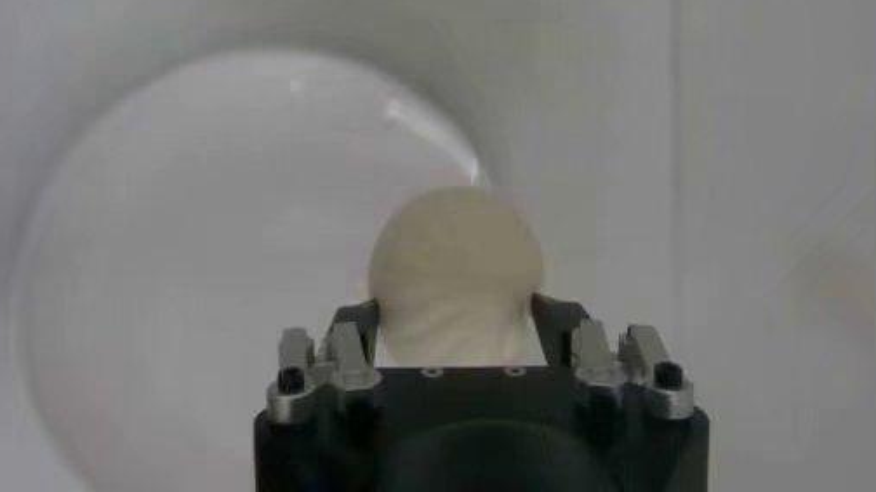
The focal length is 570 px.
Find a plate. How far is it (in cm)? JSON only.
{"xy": [204, 252], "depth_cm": 36.9}
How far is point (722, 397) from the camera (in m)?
0.478
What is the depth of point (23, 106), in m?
0.339
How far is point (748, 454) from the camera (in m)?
0.454
